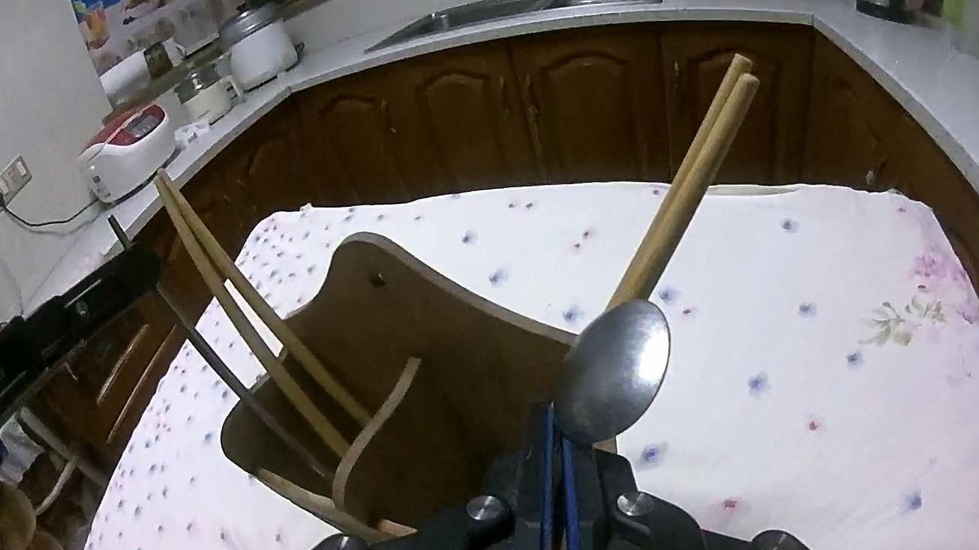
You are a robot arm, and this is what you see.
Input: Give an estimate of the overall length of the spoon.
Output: 3.6 cm.
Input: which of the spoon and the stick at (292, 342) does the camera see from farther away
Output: The stick.
